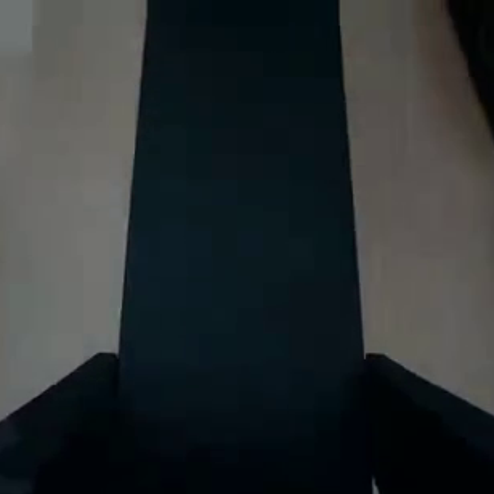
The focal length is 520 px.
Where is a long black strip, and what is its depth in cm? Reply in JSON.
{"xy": [241, 491], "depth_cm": 8.6}
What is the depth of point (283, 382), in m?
0.092
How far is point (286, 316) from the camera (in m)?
0.095
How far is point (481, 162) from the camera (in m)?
0.232
